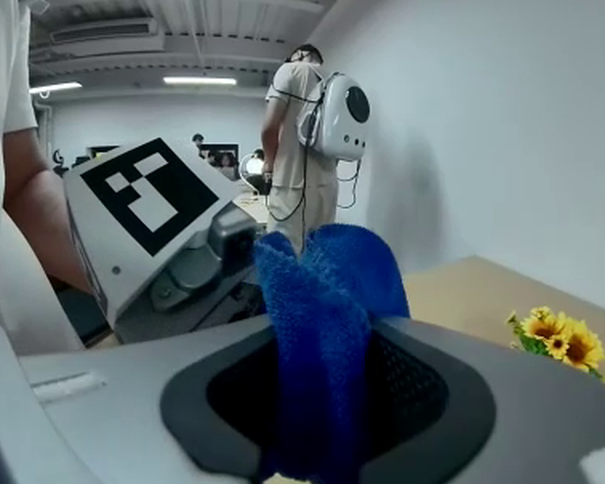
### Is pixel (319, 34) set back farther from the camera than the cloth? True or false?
True

